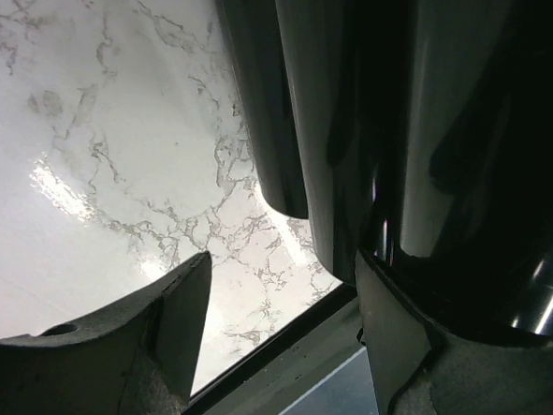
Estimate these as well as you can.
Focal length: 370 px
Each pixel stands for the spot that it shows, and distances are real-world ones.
Q1. How far is the spot at pixel (332, 86) away from the spot at pixel (471, 16)?
A1. Around 3.9 centimetres, point to point.

Q2. The spot at pixel (387, 112) is how far from the camera?
A2. It's 10.3 centimetres away.

Q3. How much farther into the scene does the spot at pixel (233, 153) lie than the spot at pixel (332, 86)?
A3. 12.8 centimetres behind.

Q4. How much distance separates the camera from the spot at pixel (418, 139)?
A4. I'd say 9.4 centimetres.

